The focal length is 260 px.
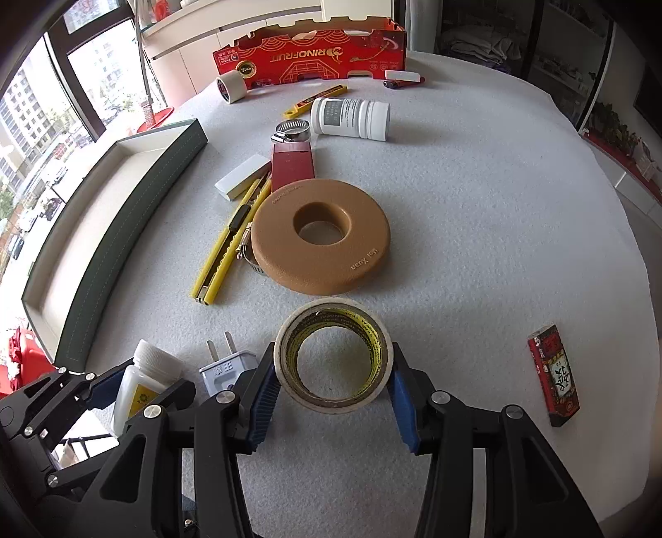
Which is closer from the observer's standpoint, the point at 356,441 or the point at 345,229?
the point at 356,441

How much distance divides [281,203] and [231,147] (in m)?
0.148

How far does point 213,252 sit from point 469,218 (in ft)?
0.620

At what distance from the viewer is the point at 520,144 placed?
0.212 metres

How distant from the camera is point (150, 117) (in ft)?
3.167

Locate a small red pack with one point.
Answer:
(555,381)

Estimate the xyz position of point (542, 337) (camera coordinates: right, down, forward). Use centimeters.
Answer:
(13.0, 3.4, 11.7)

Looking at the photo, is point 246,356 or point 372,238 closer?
point 246,356

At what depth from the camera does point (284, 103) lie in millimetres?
270

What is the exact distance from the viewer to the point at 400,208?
0.578 feet

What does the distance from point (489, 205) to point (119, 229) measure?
1.048ft

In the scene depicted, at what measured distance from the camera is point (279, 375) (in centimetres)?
9.2

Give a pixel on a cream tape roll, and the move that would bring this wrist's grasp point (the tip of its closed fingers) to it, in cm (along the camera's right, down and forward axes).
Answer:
[331, 404], offset (-0.2, 0.9, -4.0)

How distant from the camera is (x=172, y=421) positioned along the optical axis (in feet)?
0.212

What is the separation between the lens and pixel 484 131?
0.726 feet

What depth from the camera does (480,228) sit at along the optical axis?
6.51 inches

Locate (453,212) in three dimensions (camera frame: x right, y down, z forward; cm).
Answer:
(9.0, -5.3, 17.3)

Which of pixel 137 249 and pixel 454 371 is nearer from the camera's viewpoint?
pixel 454 371

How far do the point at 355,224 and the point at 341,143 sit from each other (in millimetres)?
117
